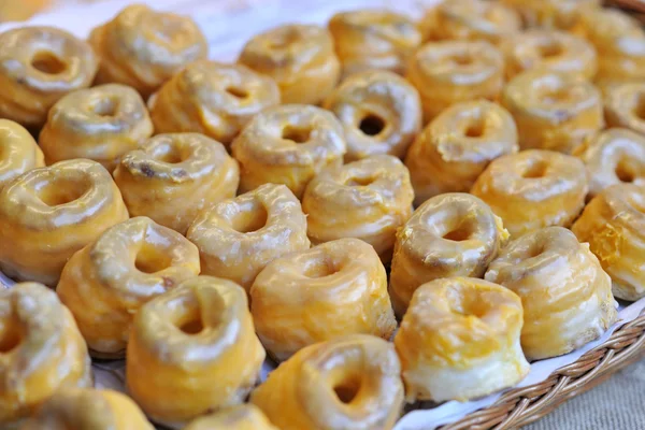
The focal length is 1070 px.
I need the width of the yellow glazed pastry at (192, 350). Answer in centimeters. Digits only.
6.7
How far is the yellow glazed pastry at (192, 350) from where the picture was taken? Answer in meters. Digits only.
0.516
